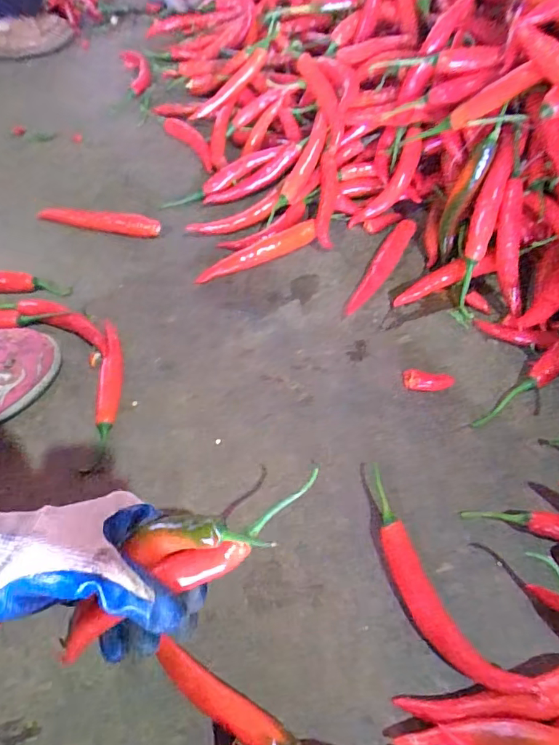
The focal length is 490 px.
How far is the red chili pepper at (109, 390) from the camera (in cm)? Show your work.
Endpoints: (114, 326), (102, 445)
Actual size ≈ 10.7 cm
Size in pixels = √((114 - 102)² + (445 - 326)²) = 120 px
Distance = focal length × actual size / size in pixels = 490 × 10.7 / 120 = 43.7 cm
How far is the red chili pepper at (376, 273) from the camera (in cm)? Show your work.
Endpoints: (410, 219), (350, 315)
Actual size ≈ 11.6 cm
Size in pixels = √((410 - 350)² + (315 - 219)²) = 113 px
Distance = focal length × actual size / size in pixels = 490 × 11.6 / 113 = 50.3 cm
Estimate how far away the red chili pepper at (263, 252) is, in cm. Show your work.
Endpoints: (195, 280), (315, 231)
Actual size ≈ 13.9 cm
Size in pixels = √((315 - 195)² + (280 - 231)²) = 130 px
Distance = focal length × actual size / size in pixels = 490 × 13.9 / 130 = 52.4 cm
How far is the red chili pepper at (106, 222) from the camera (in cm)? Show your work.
Endpoints: (37, 217), (161, 228)
Actual size ≈ 14.1 cm
Size in pixels = √((161 - 37)² + (228 - 217)²) = 124 px
Distance = focal length × actual size / size in pixels = 490 × 14.1 / 124 = 55.7 cm
